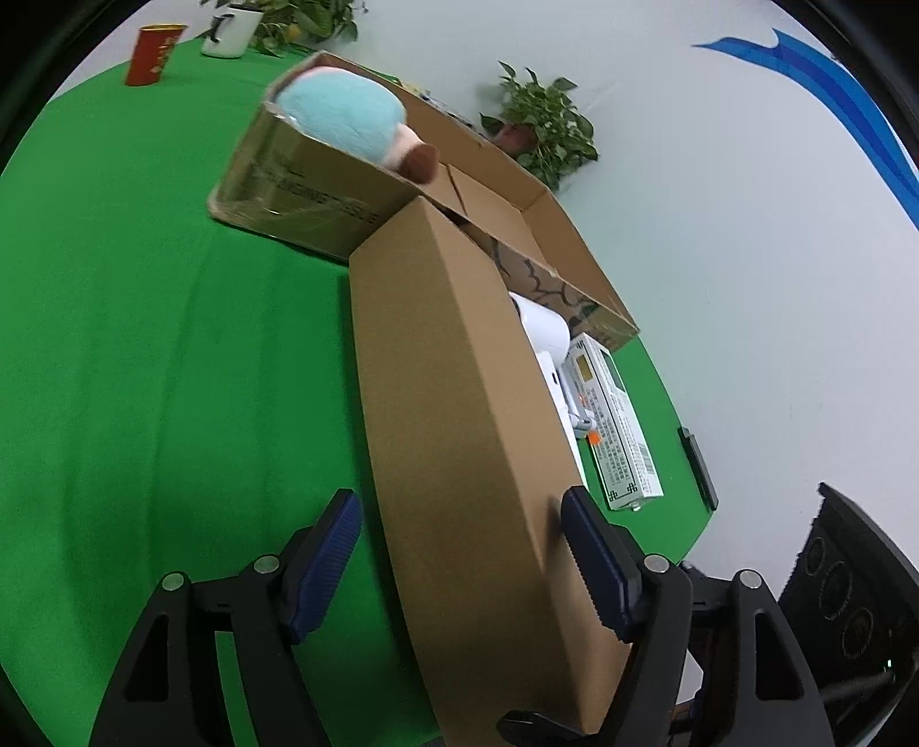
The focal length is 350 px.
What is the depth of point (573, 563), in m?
0.11
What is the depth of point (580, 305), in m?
0.32
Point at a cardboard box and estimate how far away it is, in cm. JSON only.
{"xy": [474, 465], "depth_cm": 11.9}
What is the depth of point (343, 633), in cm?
11.6
